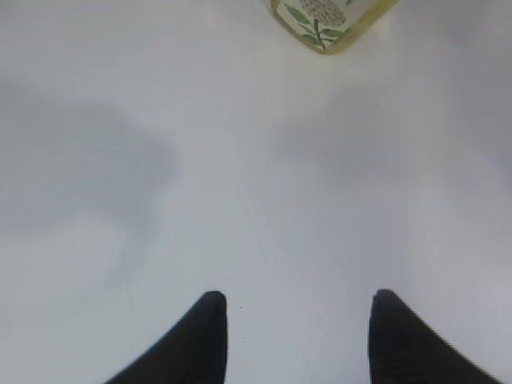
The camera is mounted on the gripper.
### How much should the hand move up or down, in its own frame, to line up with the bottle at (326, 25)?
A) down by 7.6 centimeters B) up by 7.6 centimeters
B

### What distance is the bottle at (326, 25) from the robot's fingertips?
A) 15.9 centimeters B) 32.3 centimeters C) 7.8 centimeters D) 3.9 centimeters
A

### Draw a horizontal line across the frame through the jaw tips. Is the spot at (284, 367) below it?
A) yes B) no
A

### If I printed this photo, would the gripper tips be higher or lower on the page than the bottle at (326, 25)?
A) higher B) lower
B

